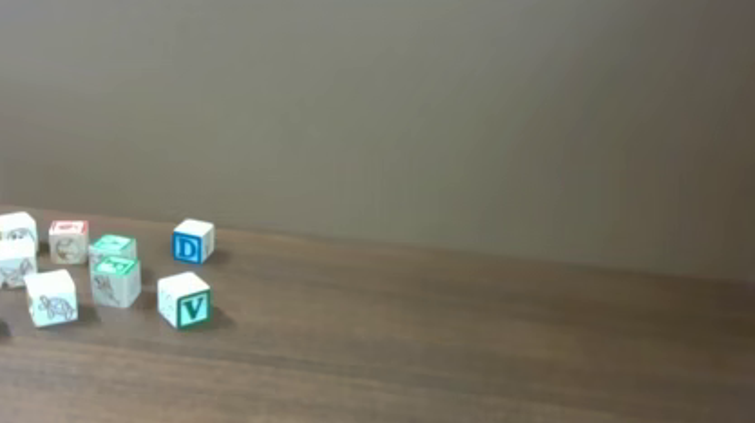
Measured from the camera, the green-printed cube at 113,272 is 451 mm away.
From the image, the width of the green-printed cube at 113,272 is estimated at 35 mm.
